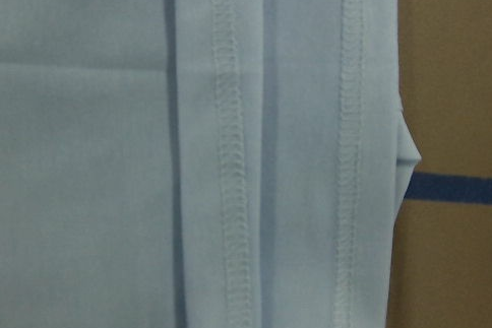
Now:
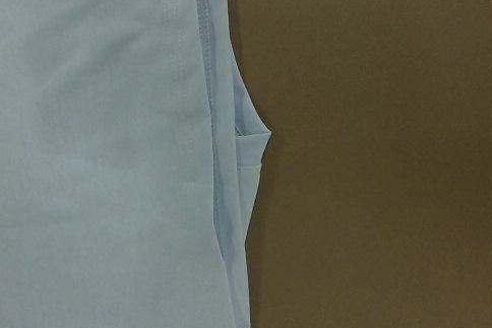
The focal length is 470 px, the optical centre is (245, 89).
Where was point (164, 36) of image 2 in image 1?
out of view
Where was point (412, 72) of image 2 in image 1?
out of view
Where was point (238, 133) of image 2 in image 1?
out of view
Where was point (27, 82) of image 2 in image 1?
out of view
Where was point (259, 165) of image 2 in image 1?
out of view
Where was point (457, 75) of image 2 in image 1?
out of view
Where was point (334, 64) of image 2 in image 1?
out of view
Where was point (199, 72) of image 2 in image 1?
out of view
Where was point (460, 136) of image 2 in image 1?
out of view
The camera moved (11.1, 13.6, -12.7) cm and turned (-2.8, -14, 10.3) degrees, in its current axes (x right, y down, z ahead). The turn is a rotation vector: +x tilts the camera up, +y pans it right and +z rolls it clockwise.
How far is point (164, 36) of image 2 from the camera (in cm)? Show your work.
In image 1: out of view, so can't triangulate
Depth ≈ 27.4 cm
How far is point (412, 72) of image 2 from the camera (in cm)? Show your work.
In image 1: out of view, so can't triangulate
Depth ≈ 26.5 cm
